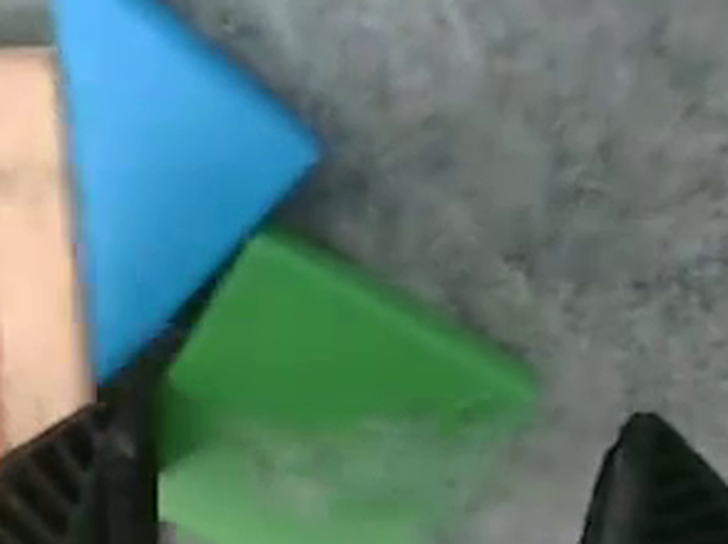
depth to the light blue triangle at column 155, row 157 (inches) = 4.5
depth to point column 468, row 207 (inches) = 5.0
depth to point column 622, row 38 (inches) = 4.9
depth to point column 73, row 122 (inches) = 4.4
